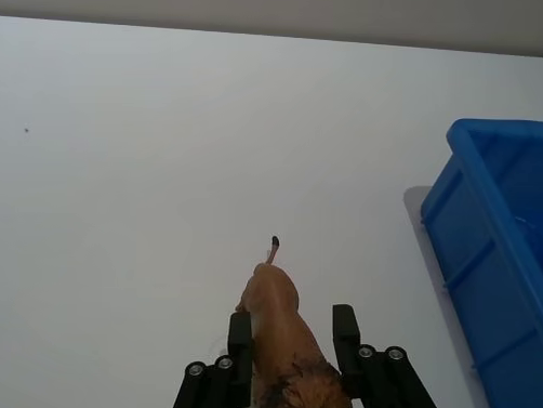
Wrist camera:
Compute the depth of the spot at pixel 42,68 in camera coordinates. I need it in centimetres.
30.6 centimetres
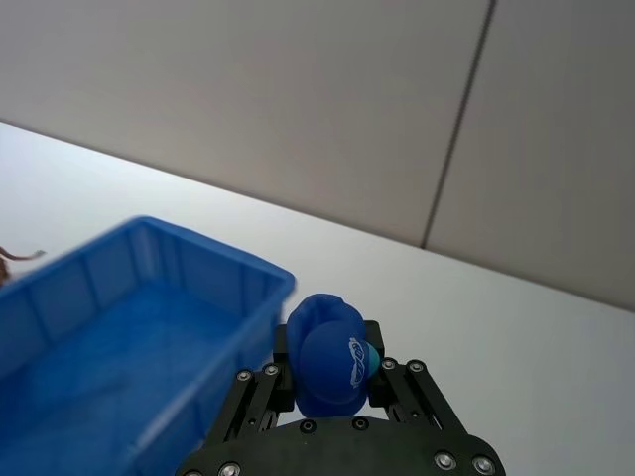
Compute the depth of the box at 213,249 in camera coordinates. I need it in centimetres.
34.4 centimetres
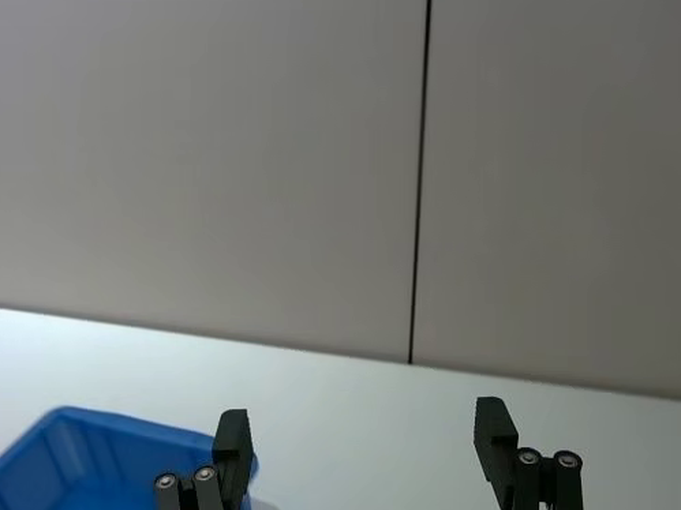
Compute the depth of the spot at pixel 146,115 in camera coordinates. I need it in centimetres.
51.7 centimetres
